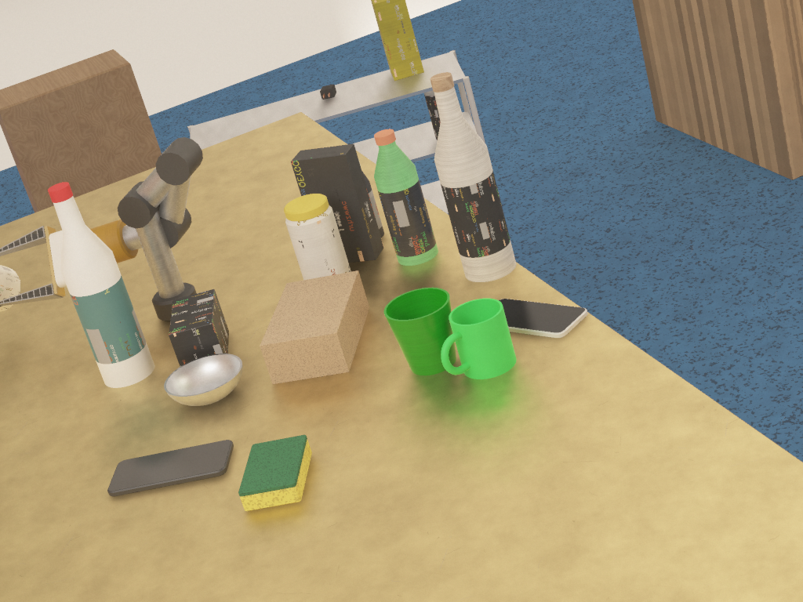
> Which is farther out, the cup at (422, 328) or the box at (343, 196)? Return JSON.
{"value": "box"}
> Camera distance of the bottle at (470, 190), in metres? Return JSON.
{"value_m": 2.19}
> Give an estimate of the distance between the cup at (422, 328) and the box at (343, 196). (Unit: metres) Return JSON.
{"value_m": 0.44}
